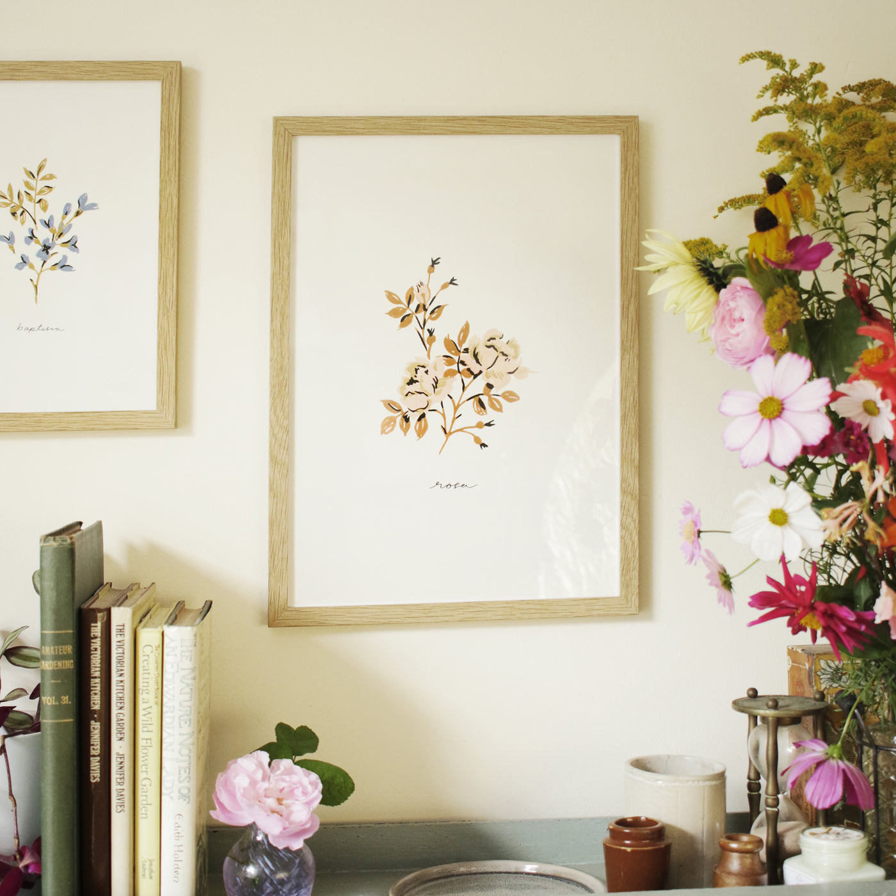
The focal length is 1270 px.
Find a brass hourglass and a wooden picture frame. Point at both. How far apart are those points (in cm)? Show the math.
Brass hourglass: at (772, 721), depth: about 100.2 cm
Wooden picture frame: at (289, 377), depth: about 111.4 cm
Offset across the image: about 48.5 cm
Depth offset = 111.4 - 100.2 = 11.2 cm
Total distance = sqrt(offset across the image^2 + depth offset^2) = sqrt(48.5^2 + 11.2^2) = 49.8 cm
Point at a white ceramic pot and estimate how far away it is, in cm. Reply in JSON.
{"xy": [681, 810], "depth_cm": 101.9}
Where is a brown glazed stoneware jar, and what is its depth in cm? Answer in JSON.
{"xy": [740, 862], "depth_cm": 96.3}
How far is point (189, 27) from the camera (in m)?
1.120
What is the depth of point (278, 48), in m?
1.124
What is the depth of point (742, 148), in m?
1.153
